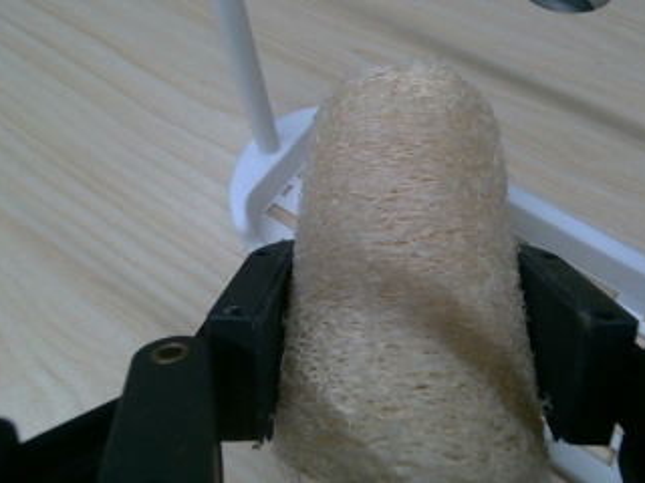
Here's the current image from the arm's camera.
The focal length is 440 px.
nearer of pixel (623, 341) and the smooth white plastic rack at pixel (623, 272): pixel (623, 341)
farther item, pixel (182, 29) vs pixel (222, 159): pixel (182, 29)
pixel (577, 280) observed depth: 7.4 centimeters
